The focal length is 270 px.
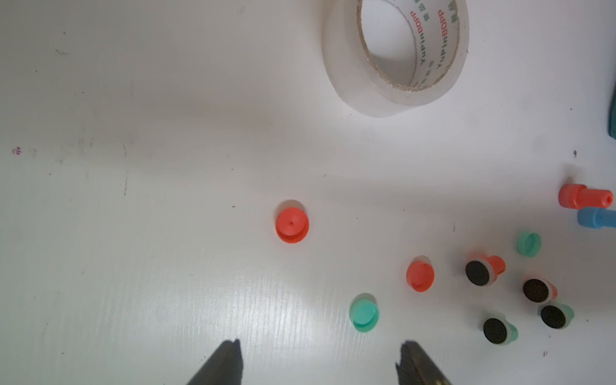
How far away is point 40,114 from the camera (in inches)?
6.79

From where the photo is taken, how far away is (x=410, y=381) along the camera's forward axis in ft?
0.26

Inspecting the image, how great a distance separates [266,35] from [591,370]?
21.37 inches

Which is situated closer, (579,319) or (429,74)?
(429,74)

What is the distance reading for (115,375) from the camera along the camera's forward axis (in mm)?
192

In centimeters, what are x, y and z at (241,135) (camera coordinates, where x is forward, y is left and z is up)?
(20.2, 4.8, 3.8)

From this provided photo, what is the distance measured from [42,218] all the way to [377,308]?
0.25 m

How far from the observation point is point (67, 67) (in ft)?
0.57

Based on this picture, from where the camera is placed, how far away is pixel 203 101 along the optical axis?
194 millimetres

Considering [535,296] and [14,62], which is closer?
[14,62]

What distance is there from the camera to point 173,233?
19.5cm

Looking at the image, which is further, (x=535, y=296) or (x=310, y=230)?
(x=535, y=296)

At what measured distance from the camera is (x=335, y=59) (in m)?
0.19

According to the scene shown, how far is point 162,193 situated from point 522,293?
1.216ft

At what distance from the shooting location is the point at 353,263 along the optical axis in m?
0.23

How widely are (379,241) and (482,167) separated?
5.04 inches

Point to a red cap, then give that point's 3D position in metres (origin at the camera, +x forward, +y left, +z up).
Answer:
[291, 224], at (0.214, 0.012, -0.024)

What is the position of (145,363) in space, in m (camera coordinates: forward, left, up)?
(0.196, 0.116, -0.115)
